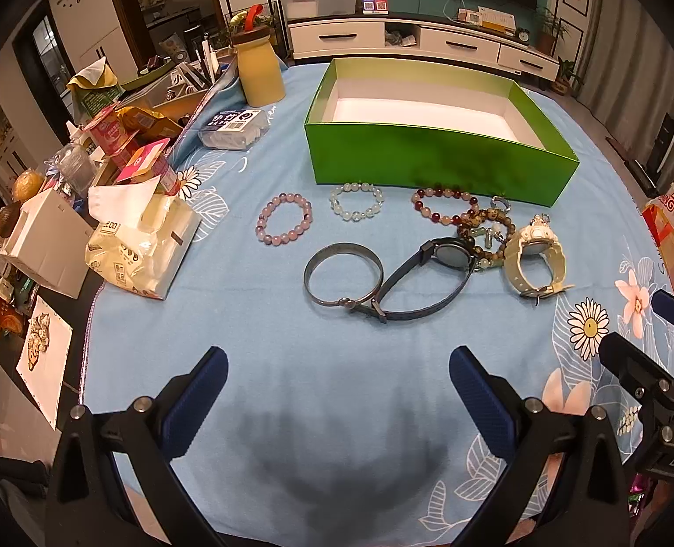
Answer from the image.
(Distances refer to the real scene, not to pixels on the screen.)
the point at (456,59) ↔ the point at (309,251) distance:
1.971 metres
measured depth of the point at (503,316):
0.184 metres
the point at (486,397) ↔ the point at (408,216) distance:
0.189 metres
